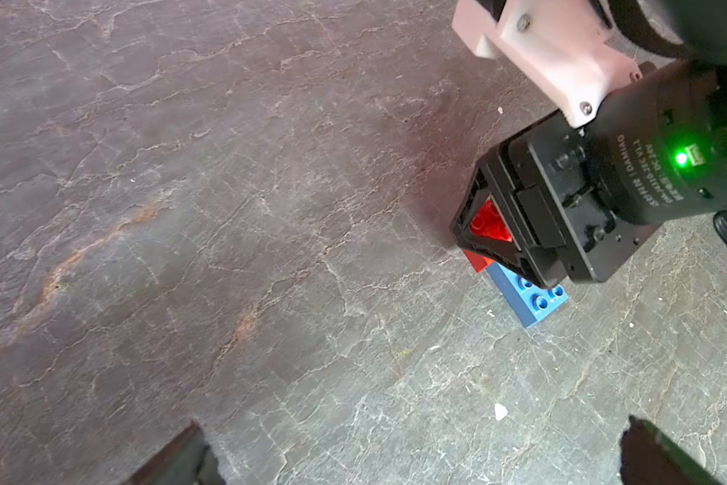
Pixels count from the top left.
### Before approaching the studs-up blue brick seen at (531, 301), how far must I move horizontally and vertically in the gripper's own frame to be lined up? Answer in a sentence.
It's 79 mm to the right and 97 mm down in the gripper's frame.

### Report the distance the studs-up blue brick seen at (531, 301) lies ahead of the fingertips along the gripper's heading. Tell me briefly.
168 mm in the pointing direction.

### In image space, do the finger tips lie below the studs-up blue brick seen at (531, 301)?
Yes.

